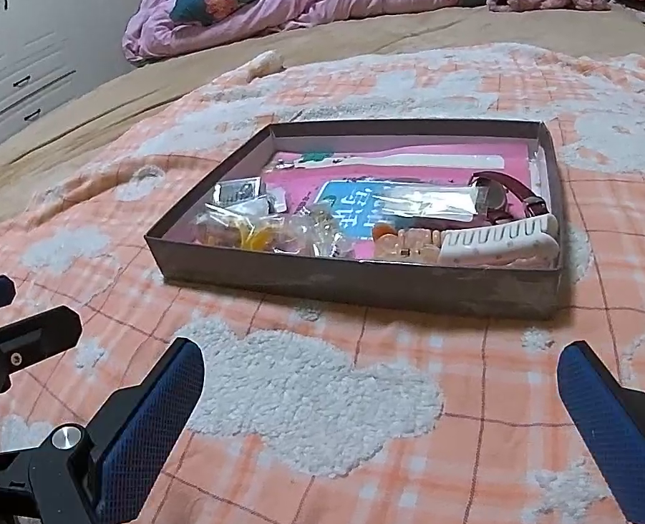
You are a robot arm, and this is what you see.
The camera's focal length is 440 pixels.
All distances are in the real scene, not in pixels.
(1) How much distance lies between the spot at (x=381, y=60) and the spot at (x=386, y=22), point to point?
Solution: 0.592m
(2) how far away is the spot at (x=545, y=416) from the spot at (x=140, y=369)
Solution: 0.251m
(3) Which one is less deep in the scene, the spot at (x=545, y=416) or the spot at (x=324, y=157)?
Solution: The spot at (x=545, y=416)
